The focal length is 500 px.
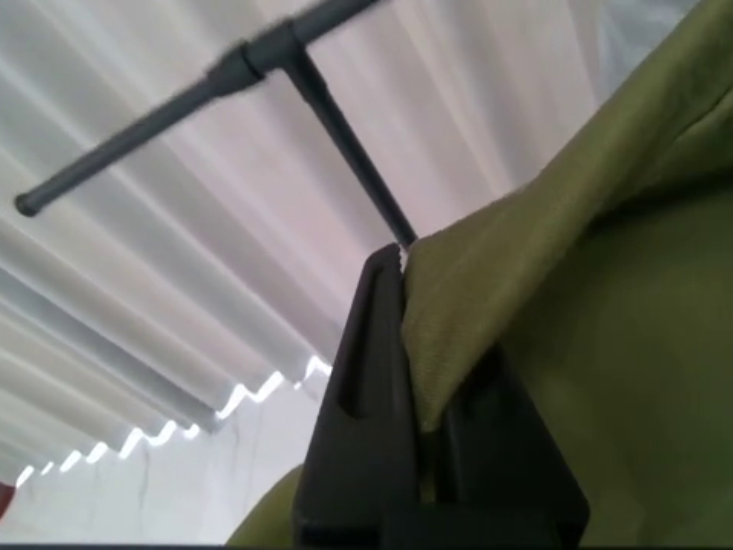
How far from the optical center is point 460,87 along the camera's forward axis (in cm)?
106.4

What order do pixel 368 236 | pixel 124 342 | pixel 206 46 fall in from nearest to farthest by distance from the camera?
pixel 206 46, pixel 368 236, pixel 124 342

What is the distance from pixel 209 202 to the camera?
1.240 metres

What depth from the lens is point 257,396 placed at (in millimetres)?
1810

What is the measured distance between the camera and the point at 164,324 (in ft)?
5.117

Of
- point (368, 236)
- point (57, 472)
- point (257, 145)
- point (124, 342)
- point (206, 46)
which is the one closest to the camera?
point (206, 46)

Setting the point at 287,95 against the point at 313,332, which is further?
the point at 313,332

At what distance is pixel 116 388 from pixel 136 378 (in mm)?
150

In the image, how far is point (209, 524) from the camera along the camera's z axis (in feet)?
5.141

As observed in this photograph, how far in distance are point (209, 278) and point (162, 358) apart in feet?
1.451

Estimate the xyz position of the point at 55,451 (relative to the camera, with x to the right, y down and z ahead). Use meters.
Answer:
(-1.315, 0.748, 2.092)

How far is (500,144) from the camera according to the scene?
1170mm

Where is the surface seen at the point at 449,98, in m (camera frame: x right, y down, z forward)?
(0.181, -0.382, 1.082)

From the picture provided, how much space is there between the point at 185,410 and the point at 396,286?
190.7 cm

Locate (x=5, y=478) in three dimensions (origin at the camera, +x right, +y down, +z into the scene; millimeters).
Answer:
(-1647, 931, 2250)

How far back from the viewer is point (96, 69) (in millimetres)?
989

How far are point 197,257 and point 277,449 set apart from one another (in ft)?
2.265

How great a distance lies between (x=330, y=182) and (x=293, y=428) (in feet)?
2.829

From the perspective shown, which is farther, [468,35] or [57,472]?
[57,472]

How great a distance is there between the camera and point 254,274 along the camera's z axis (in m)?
1.426

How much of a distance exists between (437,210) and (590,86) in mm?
445

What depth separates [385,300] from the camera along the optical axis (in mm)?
93
